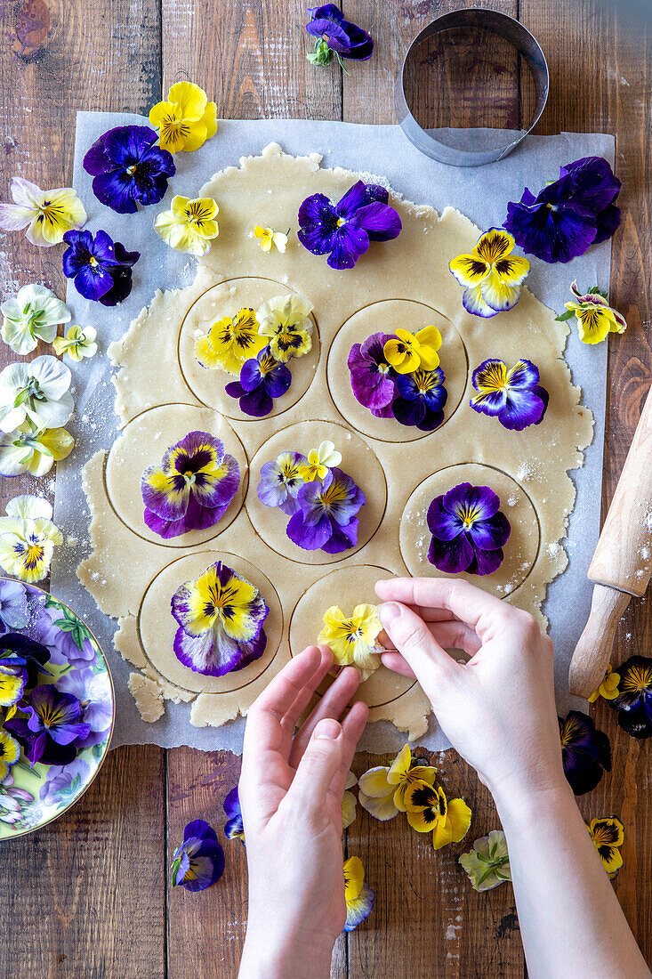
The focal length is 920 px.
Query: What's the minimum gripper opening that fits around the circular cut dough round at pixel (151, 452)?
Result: 8.1 cm
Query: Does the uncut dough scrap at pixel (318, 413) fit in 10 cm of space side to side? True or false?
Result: false
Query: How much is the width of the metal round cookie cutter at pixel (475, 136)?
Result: 8.4 cm
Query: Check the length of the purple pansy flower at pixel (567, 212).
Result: 6.8 cm
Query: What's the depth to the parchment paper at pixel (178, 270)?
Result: 52.8 cm
